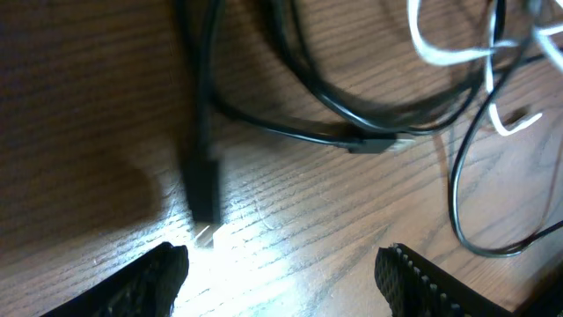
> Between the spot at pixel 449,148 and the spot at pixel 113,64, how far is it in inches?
approx 7 in
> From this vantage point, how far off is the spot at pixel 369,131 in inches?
Around 6 in.
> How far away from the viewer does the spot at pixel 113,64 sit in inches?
The camera is 4 in from the spot at pixel 113,64.
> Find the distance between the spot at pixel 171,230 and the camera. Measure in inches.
4 in.
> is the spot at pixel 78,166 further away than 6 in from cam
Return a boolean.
False
